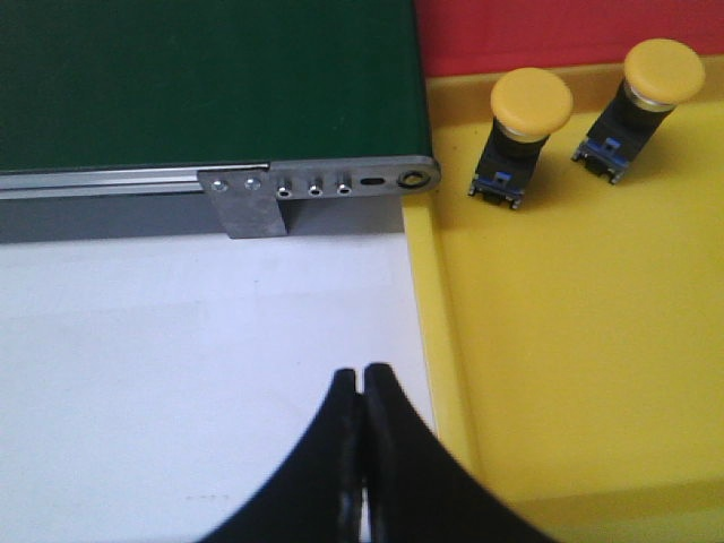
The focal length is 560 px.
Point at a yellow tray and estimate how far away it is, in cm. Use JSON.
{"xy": [571, 308], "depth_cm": 30.1}
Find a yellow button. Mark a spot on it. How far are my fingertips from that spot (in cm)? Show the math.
Where the fingertips would meet: at (372, 411), depth ≈ 11.7 cm
Yellow button: at (662, 68), depth ≈ 26.8 cm
Ahead = object depth − fingertip depth = 26.8 − 11.7 = 15.1 cm
Right of the fingertips ≈ 14.2 cm
Down from the fingertips ≈ -12.2 cm
Distance = √(ahead² + right² + down²) = √(15.1² + 14.2² + (-12.2)²) = 24.1 cm
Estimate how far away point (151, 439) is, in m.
0.28
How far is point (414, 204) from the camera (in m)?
0.29
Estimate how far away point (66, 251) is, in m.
0.32
